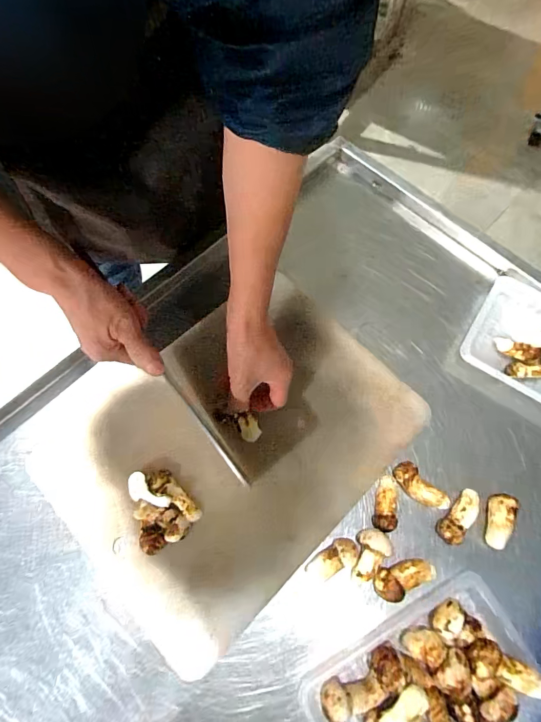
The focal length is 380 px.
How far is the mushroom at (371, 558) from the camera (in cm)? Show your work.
Opposite edges: (370, 528), (370, 580)
True span ≈ 5.5 cm
Span in the image = 580 − 528 = 52 px
Depth = focal length × true span ÷ span in the image = 380 × 5.5 ÷ 52 = 40.2 cm
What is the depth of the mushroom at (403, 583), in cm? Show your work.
Opposite edges: (376, 594), (426, 560)
True span ≈ 6.1 cm
Span in the image = √((426 − 376)² + (594 − 560)²) = 60 px
Depth = focal length × true span ÷ span in the image = 380 × 6.1 ÷ 60 = 38.6 cm
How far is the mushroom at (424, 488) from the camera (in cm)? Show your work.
Opposite edges: (396, 465), (444, 510)
True span ≈ 7.4 cm
Span in the image = √((444 − 396)² + (510 − 465)²) = 66 px
Depth = focal length × true span ÷ span in the image = 380 × 7.4 ÷ 66 = 42.6 cm
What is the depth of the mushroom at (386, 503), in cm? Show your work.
Opposite edges: (386, 474), (385, 533)
True span ≈ 6.4 cm
Span in the image = √((386 − 385)² + (533 − 474)²) = 59 px
Depth = focal length × true span ÷ span in the image = 380 × 6.4 ÷ 59 = 41.2 cm
